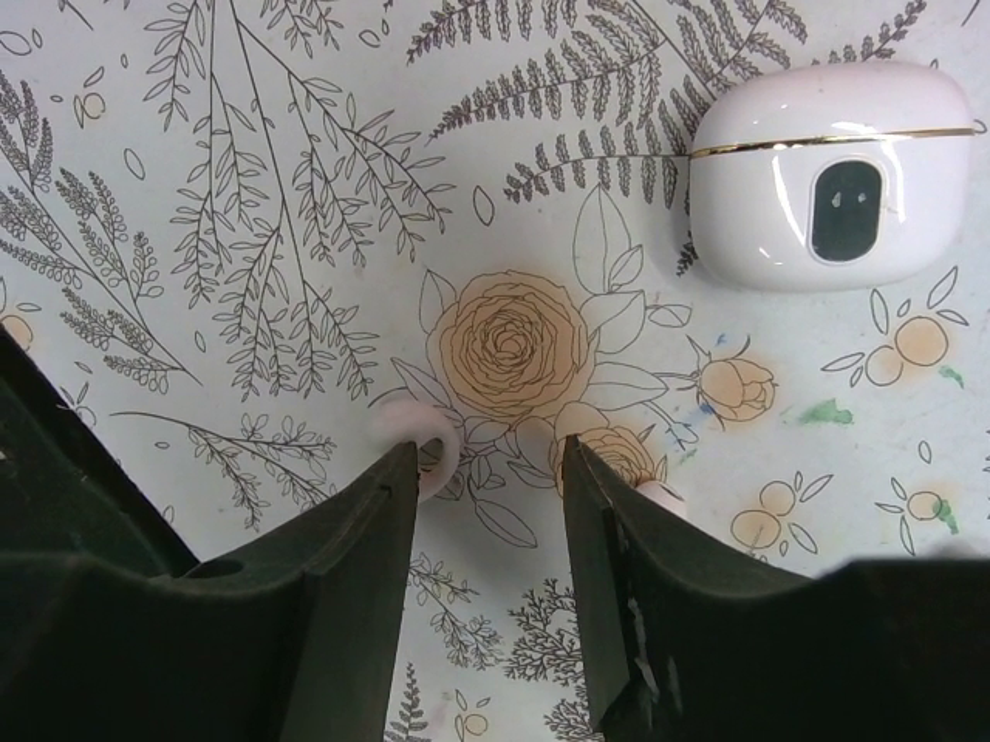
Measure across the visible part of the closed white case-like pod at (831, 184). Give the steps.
Physical size ≈ 4.3 cm
Edge pixels: (831, 65), (831, 289)
Size in the image = 289 - 65 = 224 px
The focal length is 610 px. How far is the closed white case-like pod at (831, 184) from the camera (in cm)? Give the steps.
Distance = focal length × physical size / size in the image = 610 × 4.3 / 224 = 11.7 cm
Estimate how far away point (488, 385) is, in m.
0.158
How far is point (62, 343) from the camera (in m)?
0.167
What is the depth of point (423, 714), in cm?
18.5
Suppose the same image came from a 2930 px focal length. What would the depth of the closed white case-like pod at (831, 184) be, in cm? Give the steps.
Distance = focal length × physical size / size in the image = 2930 × 4.3 / 224 = 56.2 cm
